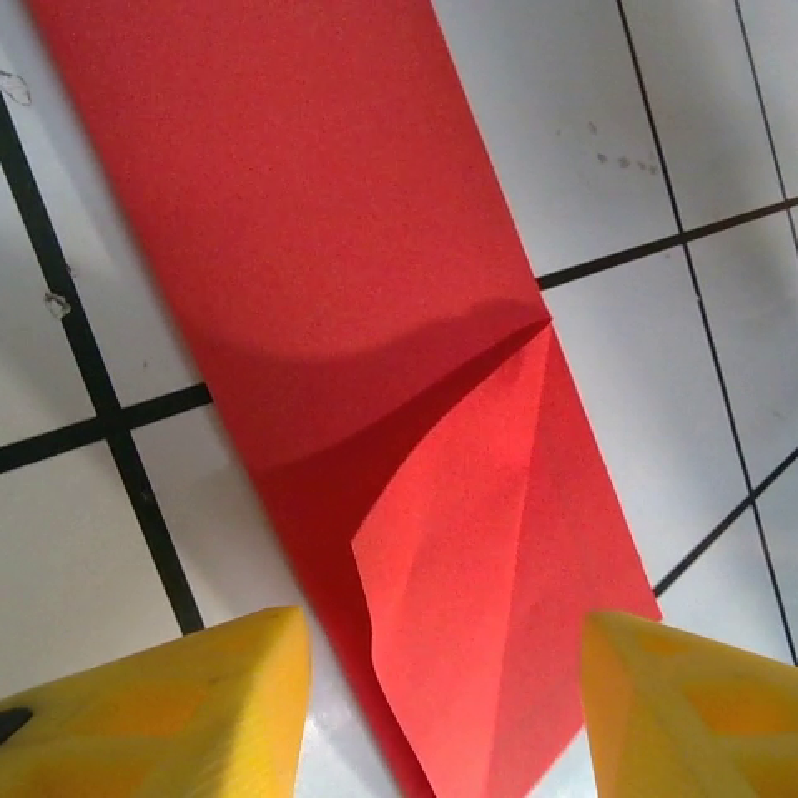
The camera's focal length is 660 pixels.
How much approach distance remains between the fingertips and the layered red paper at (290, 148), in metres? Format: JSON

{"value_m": 0.076}

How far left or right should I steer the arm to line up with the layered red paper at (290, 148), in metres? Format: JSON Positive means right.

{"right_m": -0.031}

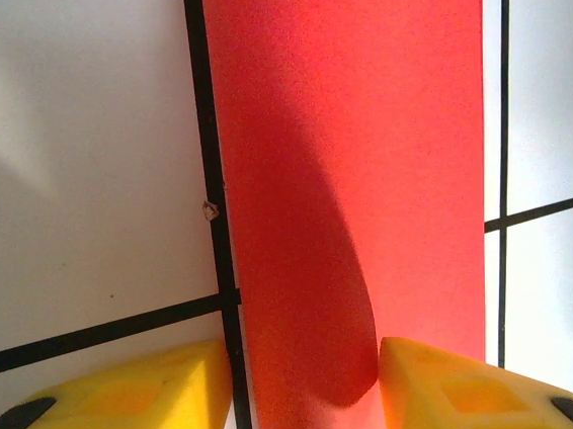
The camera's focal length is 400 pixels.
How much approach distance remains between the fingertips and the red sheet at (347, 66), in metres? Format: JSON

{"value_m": 0.024}

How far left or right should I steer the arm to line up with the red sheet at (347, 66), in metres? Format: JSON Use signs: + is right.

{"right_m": 0.011}

